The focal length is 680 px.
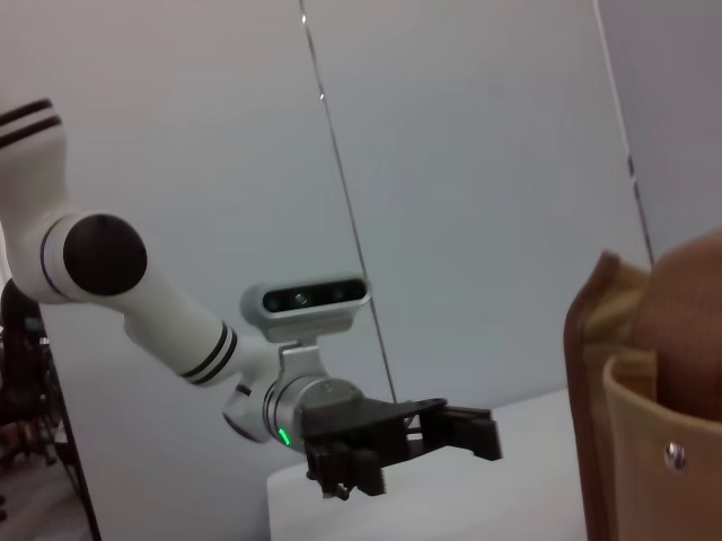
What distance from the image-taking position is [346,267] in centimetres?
89.0

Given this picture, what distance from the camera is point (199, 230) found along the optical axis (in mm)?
857

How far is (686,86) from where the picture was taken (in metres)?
0.826

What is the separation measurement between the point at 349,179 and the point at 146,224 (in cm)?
26.0

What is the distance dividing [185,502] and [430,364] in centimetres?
35.3

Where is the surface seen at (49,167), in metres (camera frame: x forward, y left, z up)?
(0.516, 0.239, 0.079)

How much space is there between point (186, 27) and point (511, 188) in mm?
464

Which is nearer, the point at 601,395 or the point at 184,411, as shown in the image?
the point at 601,395

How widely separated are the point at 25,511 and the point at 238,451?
8.172 feet

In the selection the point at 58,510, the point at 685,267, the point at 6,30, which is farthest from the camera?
the point at 58,510

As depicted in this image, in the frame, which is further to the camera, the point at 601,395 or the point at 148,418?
the point at 148,418

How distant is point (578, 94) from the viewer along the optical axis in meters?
0.935

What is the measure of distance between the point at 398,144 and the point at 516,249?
0.214 metres

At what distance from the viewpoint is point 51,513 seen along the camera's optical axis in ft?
9.095

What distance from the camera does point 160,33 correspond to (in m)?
0.845

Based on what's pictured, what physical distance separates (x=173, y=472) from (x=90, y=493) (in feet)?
0.319

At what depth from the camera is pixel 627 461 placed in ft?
1.010

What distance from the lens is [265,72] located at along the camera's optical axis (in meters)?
0.866

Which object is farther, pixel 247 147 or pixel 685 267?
pixel 247 147

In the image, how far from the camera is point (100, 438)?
82.8cm

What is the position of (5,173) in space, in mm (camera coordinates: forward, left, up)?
(499, 263, 72)

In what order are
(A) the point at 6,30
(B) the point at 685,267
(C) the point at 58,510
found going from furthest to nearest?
(C) the point at 58,510 → (A) the point at 6,30 → (B) the point at 685,267

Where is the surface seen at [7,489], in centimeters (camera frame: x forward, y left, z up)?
(323.2, 169.5, -102.2)
